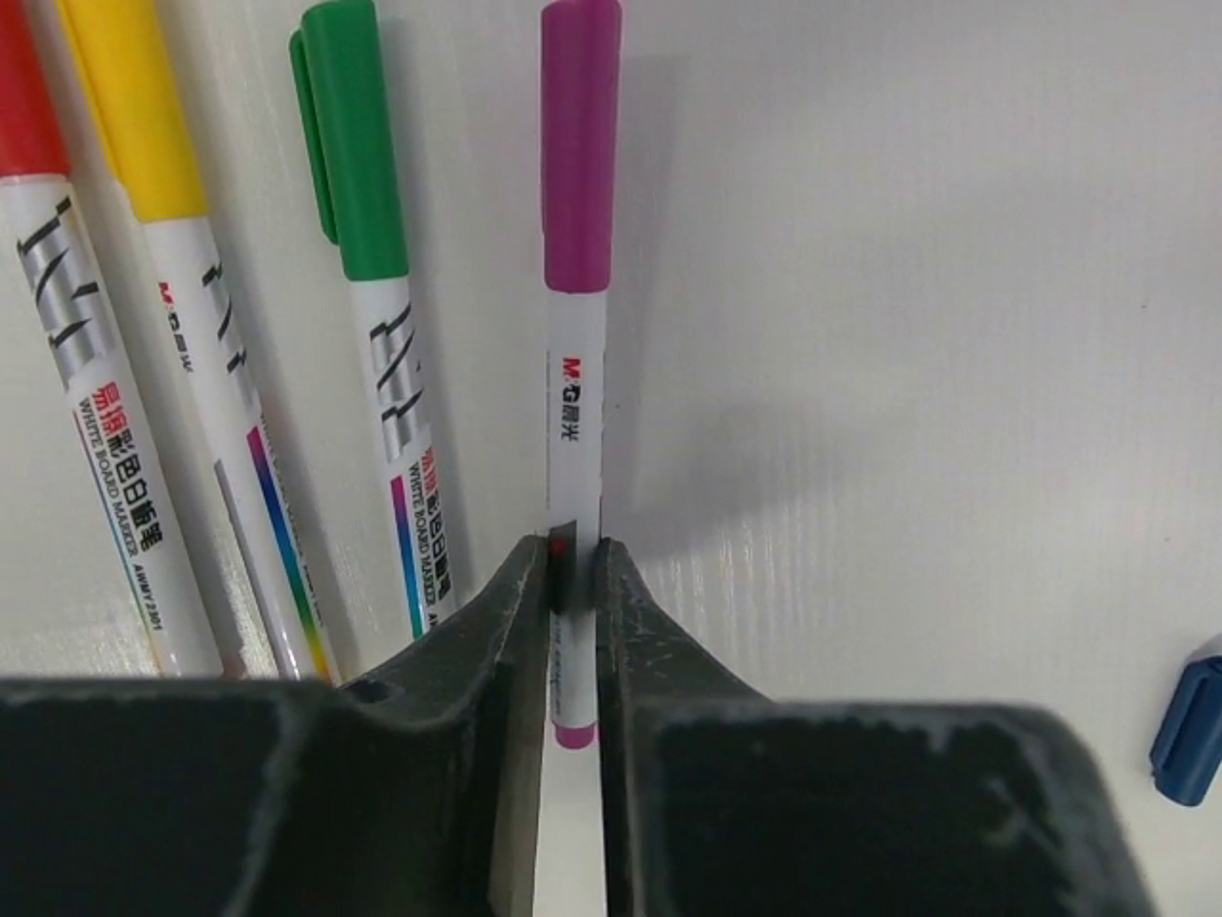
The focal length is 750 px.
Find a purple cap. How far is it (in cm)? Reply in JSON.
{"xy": [579, 27], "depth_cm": 10.6}
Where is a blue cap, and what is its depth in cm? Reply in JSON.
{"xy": [1186, 755], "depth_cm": 19.4}
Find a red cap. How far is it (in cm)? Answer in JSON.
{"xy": [31, 144], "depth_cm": 11.3}
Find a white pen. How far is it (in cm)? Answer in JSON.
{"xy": [58, 258], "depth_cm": 11.9}
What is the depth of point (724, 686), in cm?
7.9
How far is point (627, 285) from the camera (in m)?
0.14
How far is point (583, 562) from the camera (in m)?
0.14
